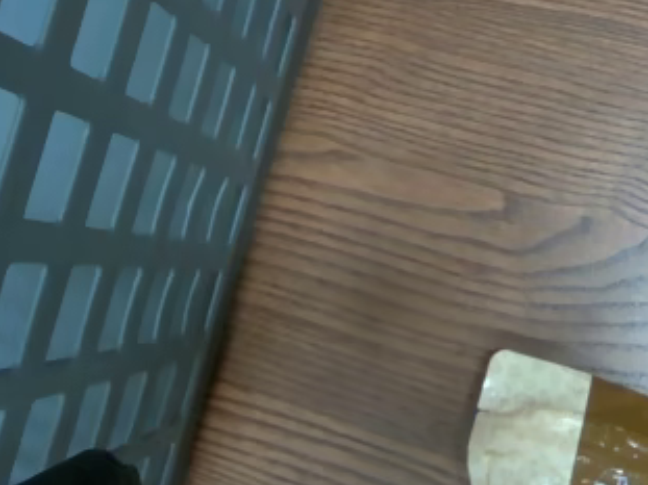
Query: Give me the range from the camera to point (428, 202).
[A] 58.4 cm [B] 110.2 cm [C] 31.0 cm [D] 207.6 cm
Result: [C] 31.0 cm
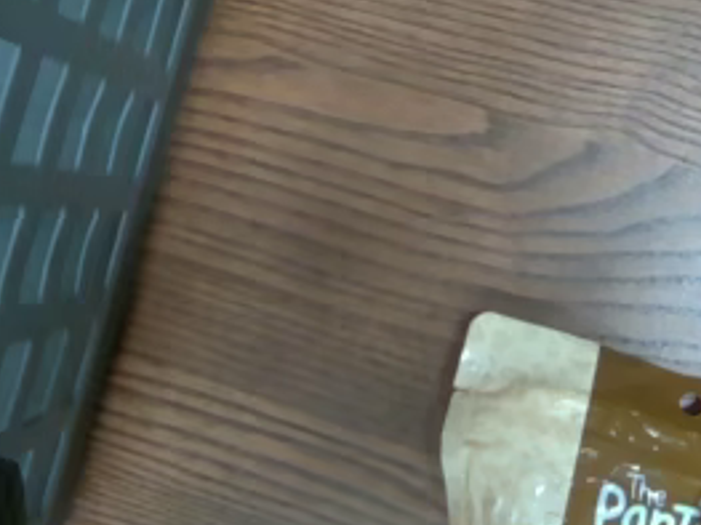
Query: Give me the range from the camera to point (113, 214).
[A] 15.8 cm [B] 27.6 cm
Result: [B] 27.6 cm
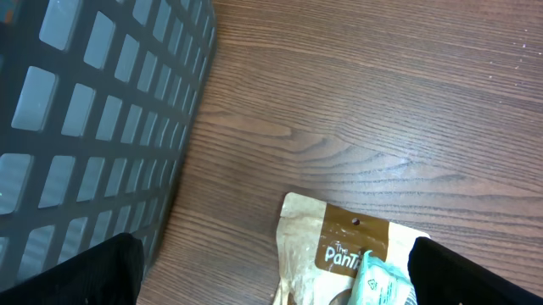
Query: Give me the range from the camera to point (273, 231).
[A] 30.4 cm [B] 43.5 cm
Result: [A] 30.4 cm
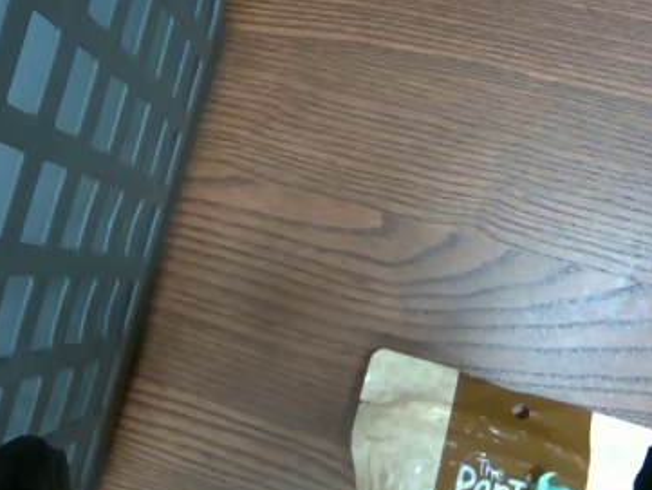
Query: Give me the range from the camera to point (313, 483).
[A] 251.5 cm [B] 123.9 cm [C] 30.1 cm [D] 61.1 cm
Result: [C] 30.1 cm
